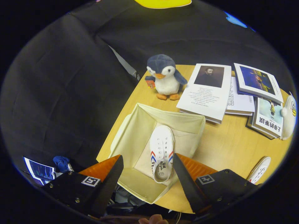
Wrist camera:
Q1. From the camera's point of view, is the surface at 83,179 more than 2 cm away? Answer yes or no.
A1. Yes.

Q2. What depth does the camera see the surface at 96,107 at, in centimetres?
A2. Somewhere near 88.7 cm.

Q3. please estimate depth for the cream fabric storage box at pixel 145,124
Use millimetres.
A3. I'd estimate 345 mm.

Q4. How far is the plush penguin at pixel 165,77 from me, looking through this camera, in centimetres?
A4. It's 35.9 cm away.

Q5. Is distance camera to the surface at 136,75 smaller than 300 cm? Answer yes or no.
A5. Yes.

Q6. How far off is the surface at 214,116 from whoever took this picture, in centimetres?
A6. The camera is 25.6 cm from the surface at 214,116.

